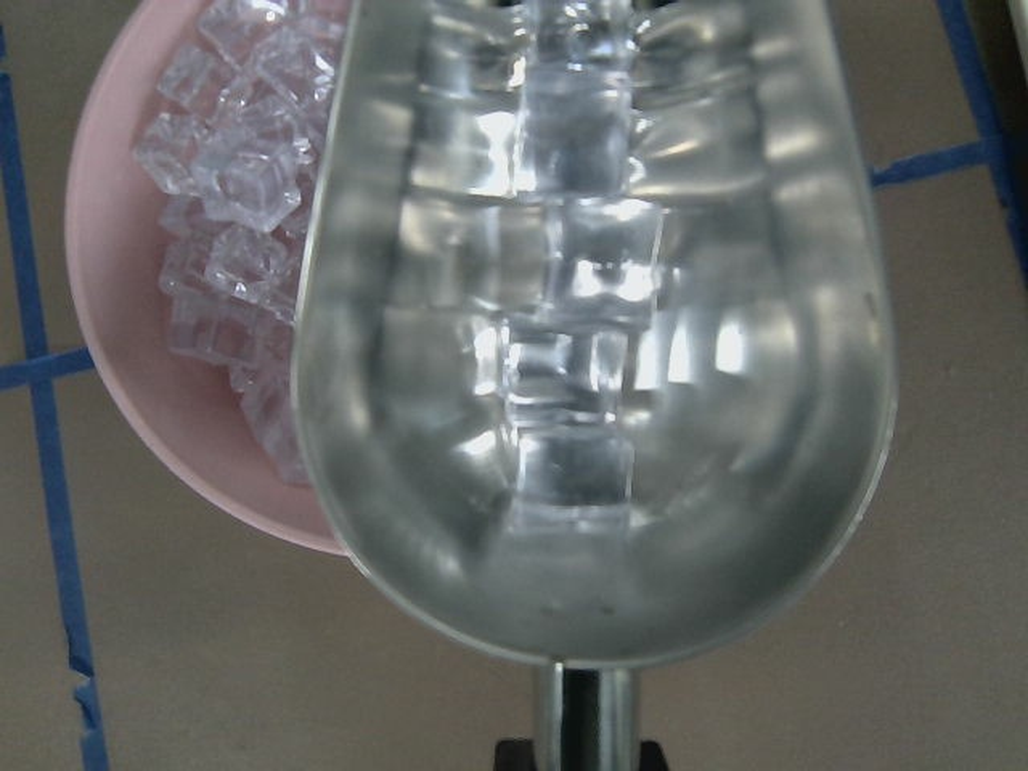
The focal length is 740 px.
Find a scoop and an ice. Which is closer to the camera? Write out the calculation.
Scoop: pixel (595, 378), depth ≈ 14.0 cm
Ice: pixel (166, 151), depth ≈ 23.2 cm
Depths: 14.0 < 23.2
Answer: scoop
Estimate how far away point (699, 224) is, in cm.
15.4
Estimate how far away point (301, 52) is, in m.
0.243
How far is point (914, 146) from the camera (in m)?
0.293
